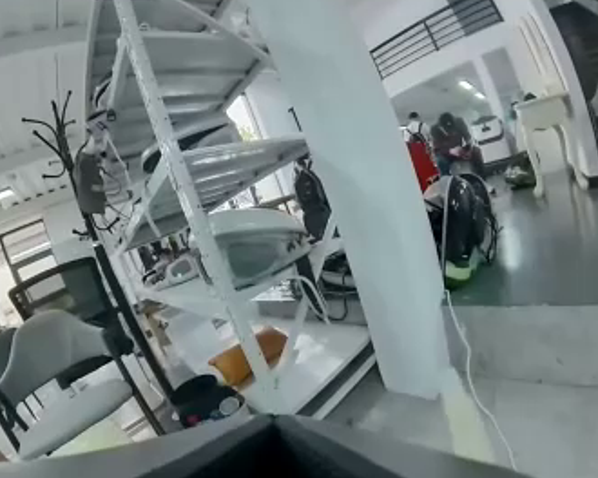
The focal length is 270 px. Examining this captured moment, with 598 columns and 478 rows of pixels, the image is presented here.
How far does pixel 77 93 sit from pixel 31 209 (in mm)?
2783

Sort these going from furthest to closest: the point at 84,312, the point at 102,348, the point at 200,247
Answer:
1. the point at 84,312
2. the point at 102,348
3. the point at 200,247

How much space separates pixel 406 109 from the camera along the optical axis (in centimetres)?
566.4

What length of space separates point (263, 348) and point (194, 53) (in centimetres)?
114.4

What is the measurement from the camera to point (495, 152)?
382.8 cm

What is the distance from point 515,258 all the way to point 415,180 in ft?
1.90

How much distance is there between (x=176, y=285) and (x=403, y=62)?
19.711ft

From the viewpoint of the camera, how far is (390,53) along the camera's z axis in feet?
16.83

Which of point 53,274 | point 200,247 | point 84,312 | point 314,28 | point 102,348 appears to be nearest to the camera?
point 200,247

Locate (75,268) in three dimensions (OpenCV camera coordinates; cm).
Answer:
(-107.5, 11.6, 107.1)

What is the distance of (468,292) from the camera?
871 millimetres

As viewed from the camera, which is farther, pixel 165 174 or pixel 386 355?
pixel 386 355

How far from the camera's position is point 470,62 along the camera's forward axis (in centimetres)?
425.8

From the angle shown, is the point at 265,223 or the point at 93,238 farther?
the point at 93,238

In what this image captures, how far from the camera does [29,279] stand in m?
0.90

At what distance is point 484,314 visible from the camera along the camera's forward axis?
0.75 m

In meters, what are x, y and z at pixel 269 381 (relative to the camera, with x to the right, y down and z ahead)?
(-0.077, 0.380, 0.665)

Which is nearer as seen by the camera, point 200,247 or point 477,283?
point 200,247

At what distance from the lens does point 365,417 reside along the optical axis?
2.671ft

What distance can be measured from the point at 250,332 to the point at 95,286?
1.05 metres

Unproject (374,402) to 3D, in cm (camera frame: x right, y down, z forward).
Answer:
(28.4, 58.7, 87.1)

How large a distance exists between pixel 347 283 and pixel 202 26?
4.697ft

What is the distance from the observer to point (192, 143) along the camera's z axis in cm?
94.9
